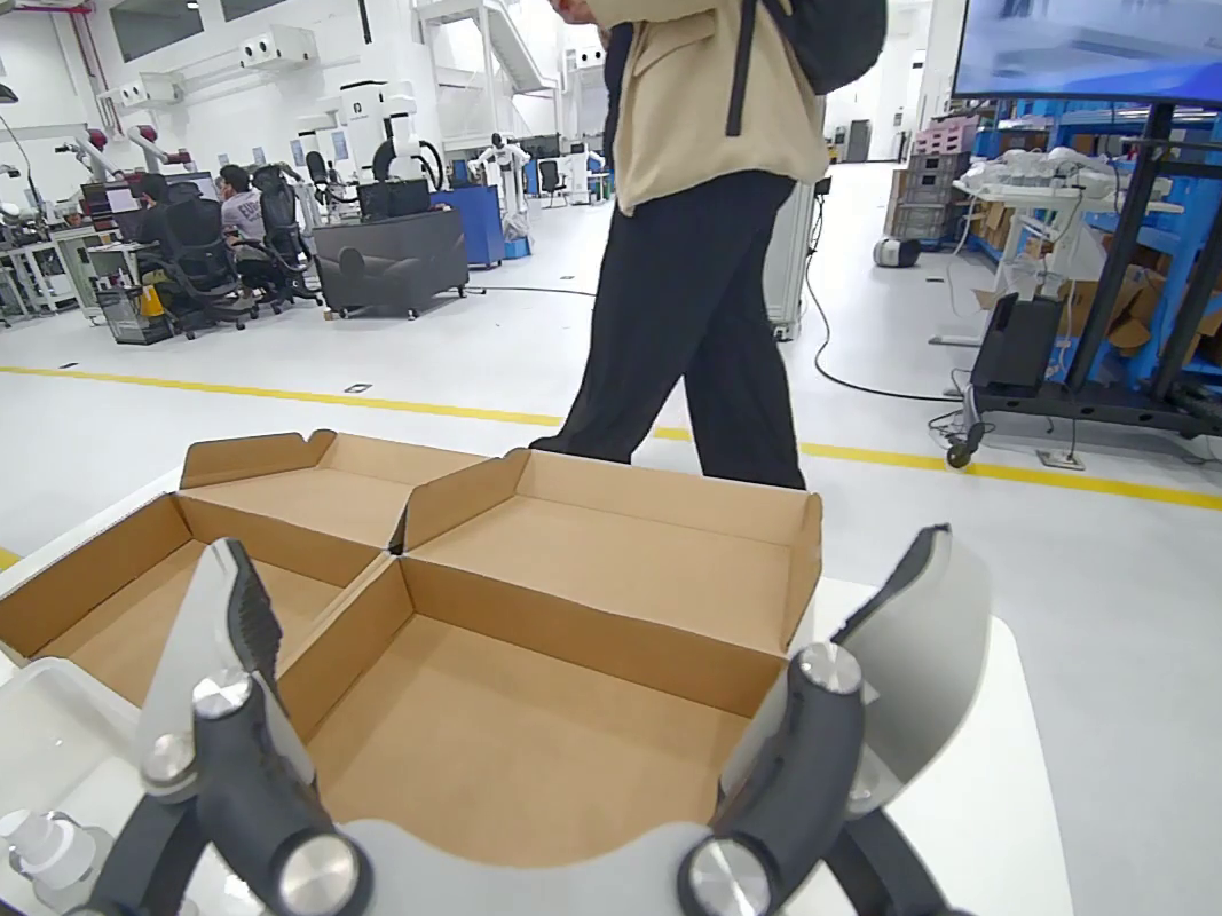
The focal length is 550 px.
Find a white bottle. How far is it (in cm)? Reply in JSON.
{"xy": [56, 852], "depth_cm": 24.4}
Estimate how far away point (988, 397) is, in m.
1.697
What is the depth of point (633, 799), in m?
0.352
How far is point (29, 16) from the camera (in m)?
5.177
